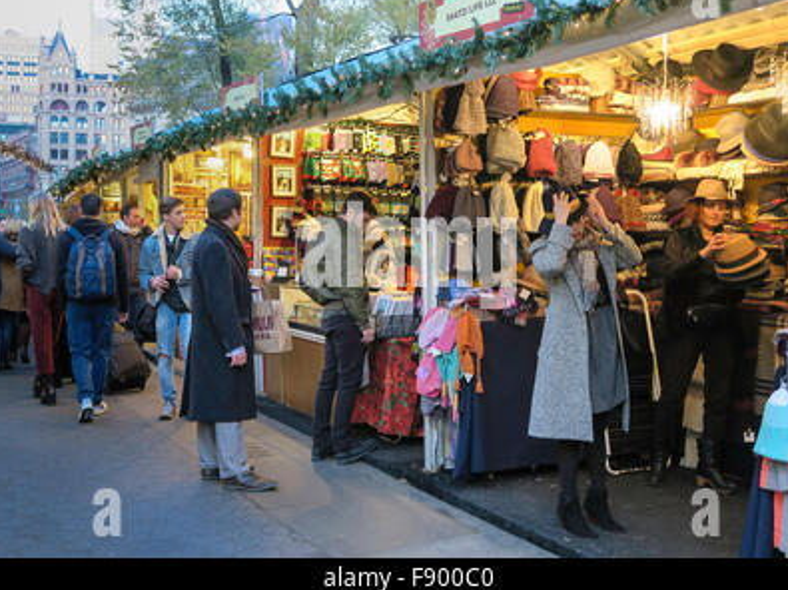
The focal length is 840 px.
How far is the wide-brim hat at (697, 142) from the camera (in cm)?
662.1
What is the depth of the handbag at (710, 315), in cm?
528.9
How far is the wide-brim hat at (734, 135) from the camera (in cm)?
620.1
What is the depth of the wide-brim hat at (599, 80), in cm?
702.7
